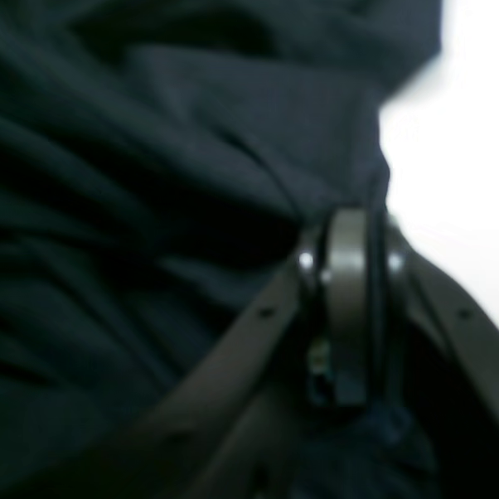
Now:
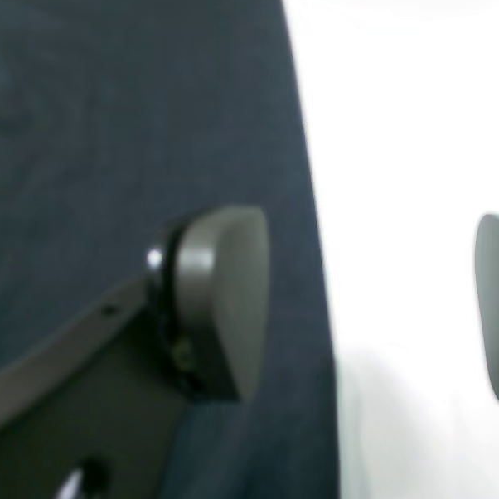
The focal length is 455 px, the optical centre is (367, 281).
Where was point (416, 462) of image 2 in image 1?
[462, 48]
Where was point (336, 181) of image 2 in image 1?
out of view
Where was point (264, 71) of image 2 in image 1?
out of view
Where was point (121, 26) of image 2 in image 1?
out of view
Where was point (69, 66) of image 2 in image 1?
out of view
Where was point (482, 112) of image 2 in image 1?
out of view
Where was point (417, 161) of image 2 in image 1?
out of view
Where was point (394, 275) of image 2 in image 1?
out of view
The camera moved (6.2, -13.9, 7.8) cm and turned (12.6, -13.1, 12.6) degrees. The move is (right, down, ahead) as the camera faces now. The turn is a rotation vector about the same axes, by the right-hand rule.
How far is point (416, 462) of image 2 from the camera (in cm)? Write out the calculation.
Match in image 1: (462, 48)
Lens distortion: small
Without the rotation = (462, 48) rotated by (-12.6, 13.1, -12.6) degrees = (521, 127)
Parallax in y = 127 - 462 = -335 px
Pixels from centre = 127 - 281 = -154 px
Depth = (focal length * move down - pixels from centre * move ahead) / parallax = (455 * (-13.9) - (-154) * 7.8) / (-335) = (-6324.5 - (-1201.2)) / (-335) = -5123.3 / (-335) = 15.3 cm
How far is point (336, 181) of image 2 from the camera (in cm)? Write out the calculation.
Match in image 1: out of view, so can't triangulate
Estimated depth ≈ 18.5 cm
